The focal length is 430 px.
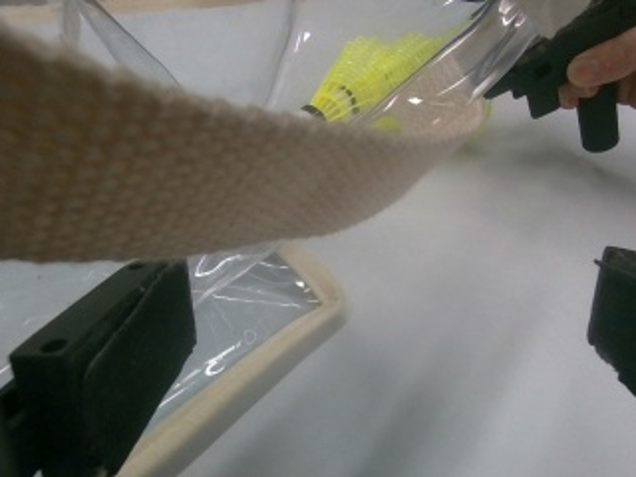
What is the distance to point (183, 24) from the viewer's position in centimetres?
38.5

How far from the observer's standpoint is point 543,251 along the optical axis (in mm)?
229

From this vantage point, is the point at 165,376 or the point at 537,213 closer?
the point at 165,376

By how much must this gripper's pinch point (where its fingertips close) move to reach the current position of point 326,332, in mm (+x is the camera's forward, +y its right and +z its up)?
(63, -14, -31)

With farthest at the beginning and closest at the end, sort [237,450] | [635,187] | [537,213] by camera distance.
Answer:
[635,187] > [537,213] > [237,450]

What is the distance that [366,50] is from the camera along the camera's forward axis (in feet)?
0.88

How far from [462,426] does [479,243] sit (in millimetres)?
103

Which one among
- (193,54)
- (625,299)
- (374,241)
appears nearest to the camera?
(625,299)

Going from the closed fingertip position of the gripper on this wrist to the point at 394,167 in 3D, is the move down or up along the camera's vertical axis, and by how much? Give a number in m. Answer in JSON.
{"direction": "up", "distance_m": 0.019}

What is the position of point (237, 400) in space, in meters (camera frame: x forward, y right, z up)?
(0.148, -0.027, -0.055)

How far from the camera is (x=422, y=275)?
205mm

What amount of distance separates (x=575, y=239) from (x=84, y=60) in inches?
10.48

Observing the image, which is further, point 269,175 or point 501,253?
point 501,253

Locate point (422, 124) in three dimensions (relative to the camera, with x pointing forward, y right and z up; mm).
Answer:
(117, 29, 32)

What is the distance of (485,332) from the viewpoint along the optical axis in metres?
0.19

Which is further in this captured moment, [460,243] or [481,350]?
[460,243]

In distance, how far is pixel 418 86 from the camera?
12.5 centimetres

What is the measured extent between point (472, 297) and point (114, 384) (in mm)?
169

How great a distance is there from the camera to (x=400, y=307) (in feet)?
0.62

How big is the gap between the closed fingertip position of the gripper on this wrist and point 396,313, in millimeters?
81

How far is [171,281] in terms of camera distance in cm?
8.2

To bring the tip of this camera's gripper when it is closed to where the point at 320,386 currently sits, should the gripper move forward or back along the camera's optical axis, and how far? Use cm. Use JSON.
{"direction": "forward", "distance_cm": 4.7}

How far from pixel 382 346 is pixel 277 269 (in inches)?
2.22

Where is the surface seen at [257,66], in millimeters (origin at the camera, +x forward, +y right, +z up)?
(347, -48, 137)

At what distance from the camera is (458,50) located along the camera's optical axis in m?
0.12

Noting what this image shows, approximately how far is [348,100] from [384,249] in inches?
4.18

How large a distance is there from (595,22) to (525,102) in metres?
0.13
